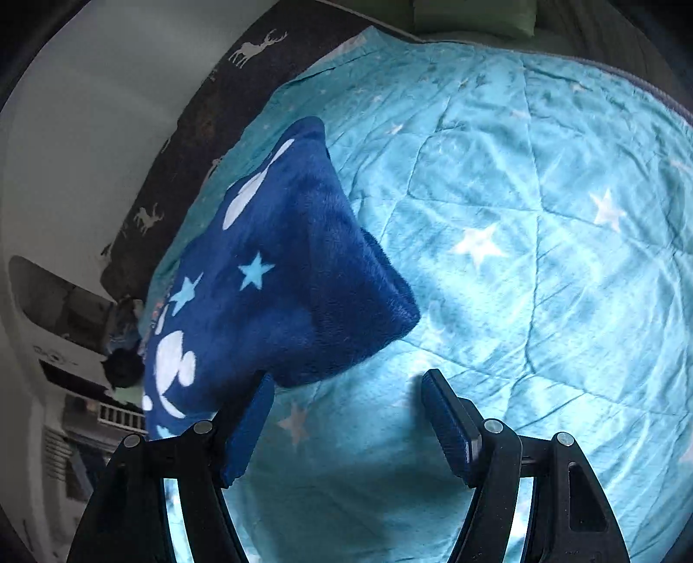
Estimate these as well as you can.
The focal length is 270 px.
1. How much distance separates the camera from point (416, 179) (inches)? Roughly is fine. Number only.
7
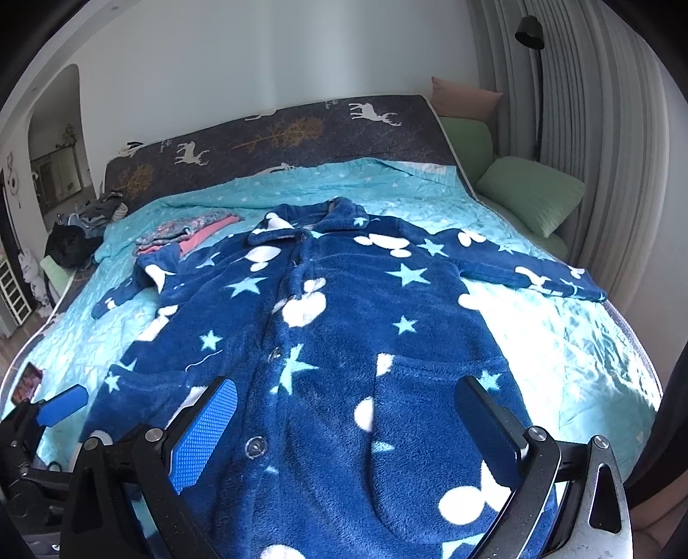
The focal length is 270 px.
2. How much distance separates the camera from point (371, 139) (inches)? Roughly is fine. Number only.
42
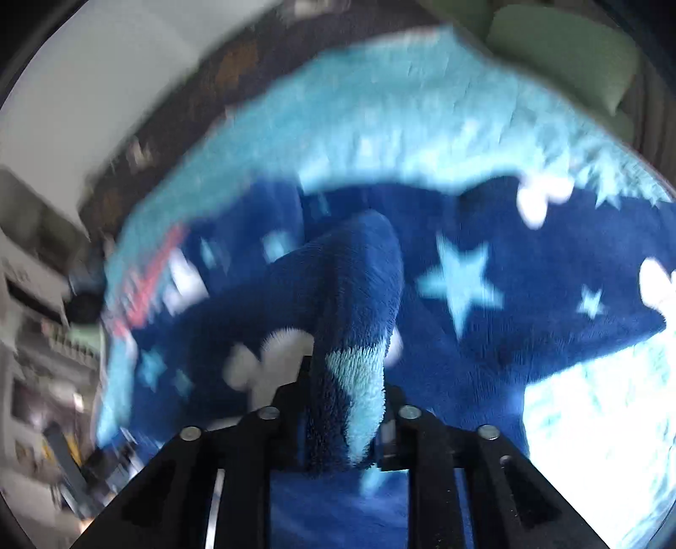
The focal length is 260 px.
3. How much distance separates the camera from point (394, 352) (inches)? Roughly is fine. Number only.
5
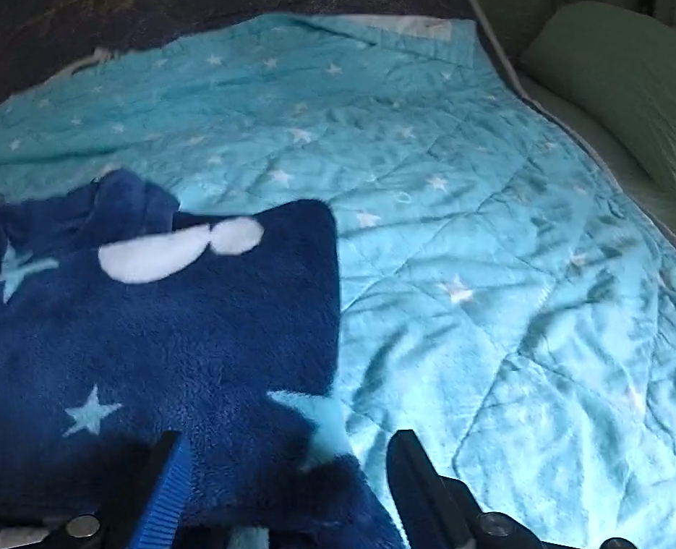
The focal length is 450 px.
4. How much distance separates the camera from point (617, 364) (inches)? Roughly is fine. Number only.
10
